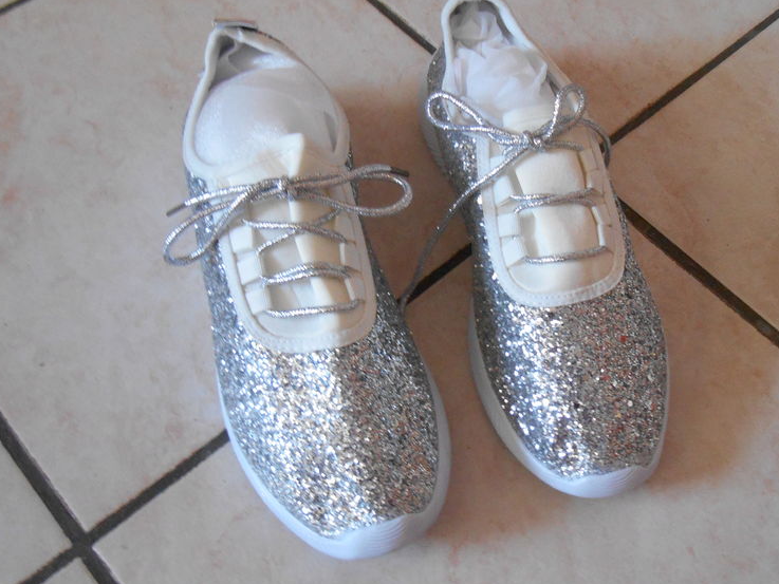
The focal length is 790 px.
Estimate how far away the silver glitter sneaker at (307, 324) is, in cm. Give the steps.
Opposite edges: (253, 23), (337, 557)
True span parallel to the image plane ~ 26.0 cm
Span in the image = sqrt((337 - 253)**2 + (557 - 23)**2) = 541 px
Distance = focal length * true span / span in the image = 790 * 26.0 / 541 = 38.0 cm
